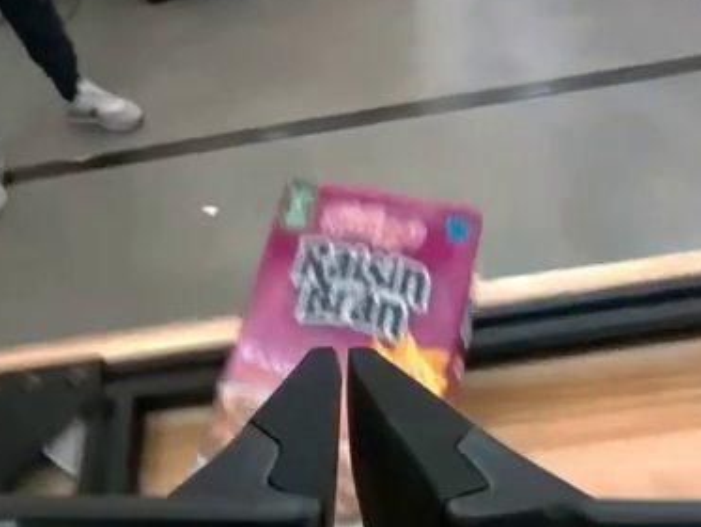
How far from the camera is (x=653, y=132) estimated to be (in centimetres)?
160.8

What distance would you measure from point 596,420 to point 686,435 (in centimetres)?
3.2

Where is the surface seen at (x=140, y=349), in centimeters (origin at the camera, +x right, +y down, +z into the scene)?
(-9.4, 3.8, 26.4)

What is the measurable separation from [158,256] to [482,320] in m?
1.302

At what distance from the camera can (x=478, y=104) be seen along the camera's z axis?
1.741 metres

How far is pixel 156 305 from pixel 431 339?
125.3 cm

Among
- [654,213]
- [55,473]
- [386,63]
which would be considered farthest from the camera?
[386,63]

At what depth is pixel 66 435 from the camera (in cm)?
23.4

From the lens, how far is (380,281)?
0.204m

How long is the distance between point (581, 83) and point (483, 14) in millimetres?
467

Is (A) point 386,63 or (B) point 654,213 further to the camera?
(A) point 386,63

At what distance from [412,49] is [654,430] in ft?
6.083

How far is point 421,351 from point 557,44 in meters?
1.929

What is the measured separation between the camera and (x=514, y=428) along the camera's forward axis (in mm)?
247

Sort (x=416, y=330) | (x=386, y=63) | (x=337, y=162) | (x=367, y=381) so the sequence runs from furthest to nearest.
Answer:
(x=386, y=63) → (x=337, y=162) → (x=416, y=330) → (x=367, y=381)

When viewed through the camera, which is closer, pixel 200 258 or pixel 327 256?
pixel 327 256

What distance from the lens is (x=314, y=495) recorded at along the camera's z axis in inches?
2.21

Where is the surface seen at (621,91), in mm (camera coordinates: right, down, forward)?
(727, -466, 1725)

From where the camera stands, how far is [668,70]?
1773 millimetres

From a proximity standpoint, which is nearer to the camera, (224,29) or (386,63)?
(386,63)

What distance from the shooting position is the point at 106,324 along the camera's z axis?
4.376 ft

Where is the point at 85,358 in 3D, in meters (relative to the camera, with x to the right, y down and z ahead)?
(-0.116, 0.041, 0.254)

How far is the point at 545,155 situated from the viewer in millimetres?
1584
